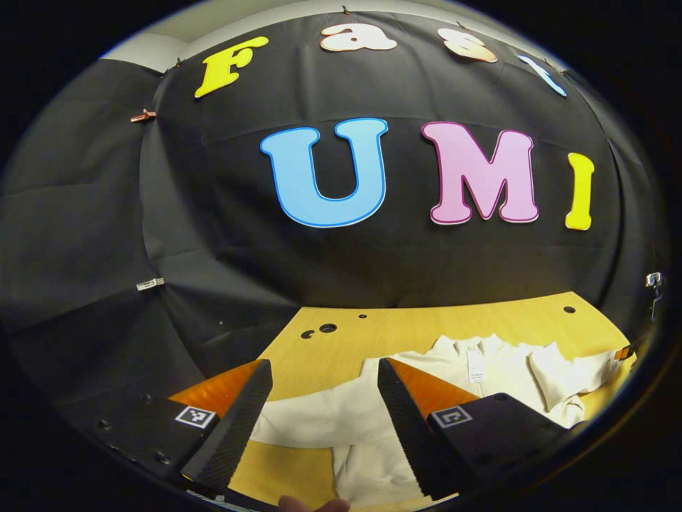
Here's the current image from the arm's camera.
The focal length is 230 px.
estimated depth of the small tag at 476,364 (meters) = 0.382
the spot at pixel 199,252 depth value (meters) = 0.624
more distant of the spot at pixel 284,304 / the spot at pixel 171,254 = spot at pixel 284,304
